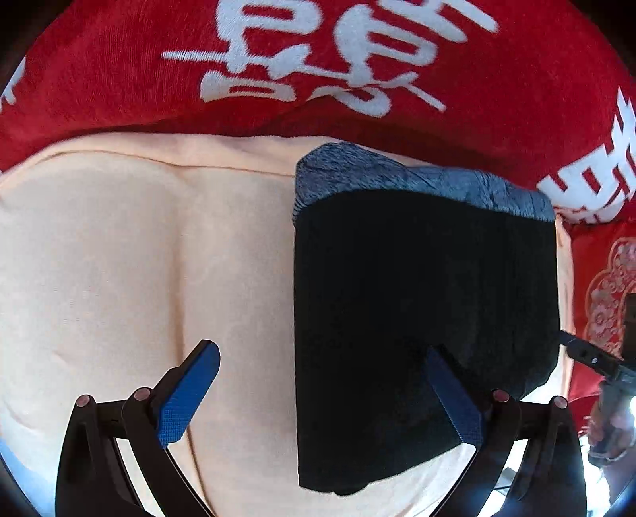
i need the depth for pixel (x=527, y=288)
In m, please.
0.145 m
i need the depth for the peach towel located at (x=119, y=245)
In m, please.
0.151 m
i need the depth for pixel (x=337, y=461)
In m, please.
0.107 m
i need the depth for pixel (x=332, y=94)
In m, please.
0.138 m
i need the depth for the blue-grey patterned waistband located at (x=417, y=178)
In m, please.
0.122 m
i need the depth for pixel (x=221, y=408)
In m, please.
0.164 m
